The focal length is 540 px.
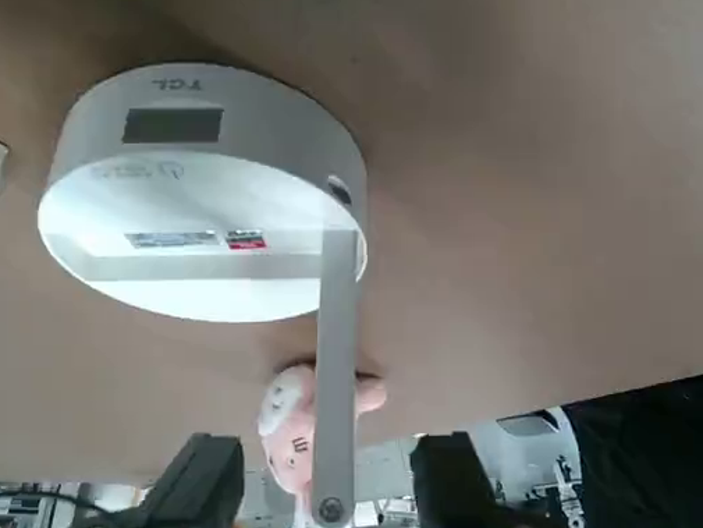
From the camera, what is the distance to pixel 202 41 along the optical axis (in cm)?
16.7

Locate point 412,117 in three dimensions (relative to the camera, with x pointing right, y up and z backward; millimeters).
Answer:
(22, 52, -195)

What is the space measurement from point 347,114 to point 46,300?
221 mm

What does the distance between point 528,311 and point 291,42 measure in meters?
0.234

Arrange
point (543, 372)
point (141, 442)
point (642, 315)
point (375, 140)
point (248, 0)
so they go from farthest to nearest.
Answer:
point (141, 442) → point (543, 372) → point (642, 315) → point (375, 140) → point (248, 0)

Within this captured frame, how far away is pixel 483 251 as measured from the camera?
0.898 ft

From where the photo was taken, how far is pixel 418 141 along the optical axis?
20.5 cm

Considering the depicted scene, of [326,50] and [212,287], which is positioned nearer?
[326,50]

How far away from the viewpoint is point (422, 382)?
0.452m

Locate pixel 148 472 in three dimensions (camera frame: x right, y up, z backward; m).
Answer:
(-0.299, -0.308, -0.786)

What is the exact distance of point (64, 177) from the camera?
162 mm

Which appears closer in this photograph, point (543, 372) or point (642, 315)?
point (642, 315)

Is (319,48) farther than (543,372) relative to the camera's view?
No

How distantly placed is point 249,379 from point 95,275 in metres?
0.243

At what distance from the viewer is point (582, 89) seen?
18.4cm

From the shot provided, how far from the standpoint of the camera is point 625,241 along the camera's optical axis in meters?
0.268

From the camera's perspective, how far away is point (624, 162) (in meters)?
0.216

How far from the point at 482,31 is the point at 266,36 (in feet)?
0.215

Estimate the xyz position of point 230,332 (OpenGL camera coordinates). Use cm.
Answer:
(-7.9, -4.5, -35.5)

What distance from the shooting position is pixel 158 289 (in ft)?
0.725

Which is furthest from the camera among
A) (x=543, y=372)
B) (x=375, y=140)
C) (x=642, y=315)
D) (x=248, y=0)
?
(x=543, y=372)

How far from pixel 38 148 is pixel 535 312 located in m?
0.279
